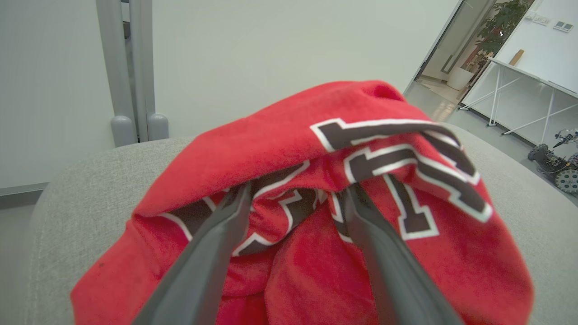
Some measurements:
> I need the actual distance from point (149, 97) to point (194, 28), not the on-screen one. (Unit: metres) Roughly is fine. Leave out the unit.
0.17
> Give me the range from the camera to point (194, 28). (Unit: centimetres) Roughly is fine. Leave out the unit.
43
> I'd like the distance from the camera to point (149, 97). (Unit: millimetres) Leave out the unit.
469
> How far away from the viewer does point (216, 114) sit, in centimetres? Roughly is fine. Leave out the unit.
58
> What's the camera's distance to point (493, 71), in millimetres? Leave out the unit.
2892
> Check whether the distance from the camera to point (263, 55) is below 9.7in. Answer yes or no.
No.
